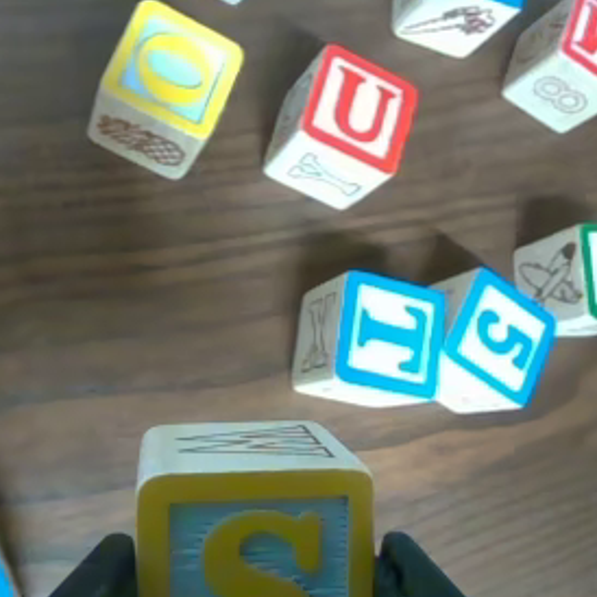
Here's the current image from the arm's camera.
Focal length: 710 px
required jaw opening for the yellow block at pixel (175, 64) = 3 cm
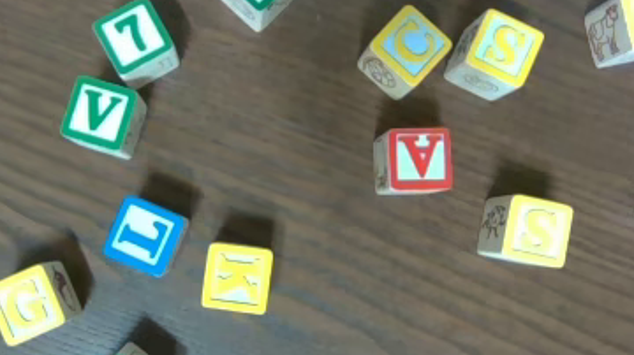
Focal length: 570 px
required jaw opening for the blue block at pixel (148, 231) = 3 cm
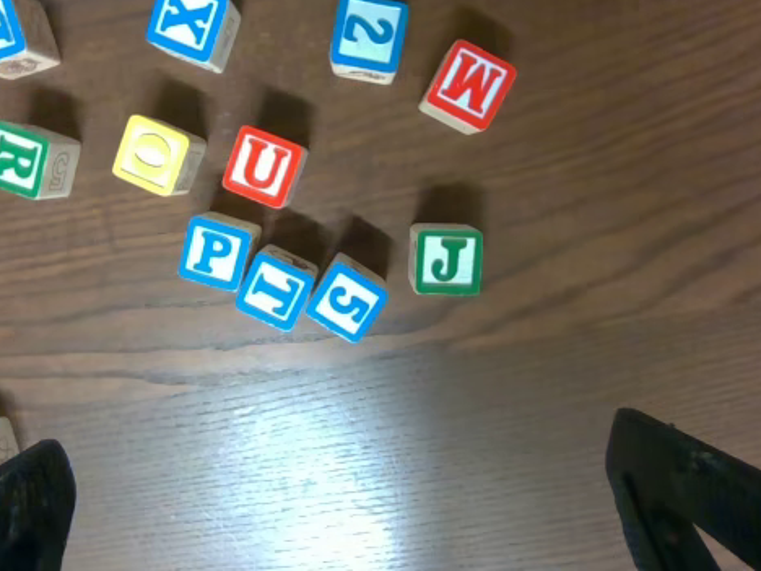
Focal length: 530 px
required jaw opening for the green cube at pixel (444, 243) = 3 cm
